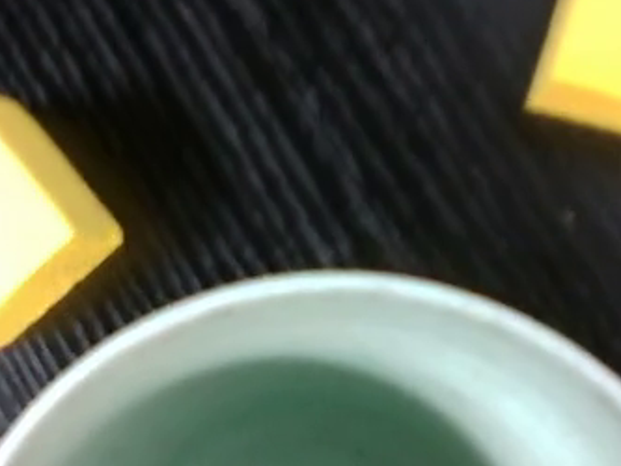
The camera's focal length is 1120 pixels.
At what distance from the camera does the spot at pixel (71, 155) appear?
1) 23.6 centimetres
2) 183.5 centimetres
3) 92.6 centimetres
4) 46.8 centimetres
1) 23.6 centimetres

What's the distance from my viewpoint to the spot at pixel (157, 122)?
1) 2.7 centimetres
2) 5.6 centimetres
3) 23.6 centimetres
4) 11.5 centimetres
3) 23.6 centimetres

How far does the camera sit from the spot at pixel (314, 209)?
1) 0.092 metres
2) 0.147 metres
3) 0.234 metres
3) 0.234 metres

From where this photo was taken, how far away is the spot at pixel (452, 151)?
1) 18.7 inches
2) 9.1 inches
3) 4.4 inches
2) 9.1 inches

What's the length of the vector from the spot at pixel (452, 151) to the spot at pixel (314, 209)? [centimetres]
3.0 centimetres

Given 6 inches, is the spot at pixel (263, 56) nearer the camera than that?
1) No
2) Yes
1) No

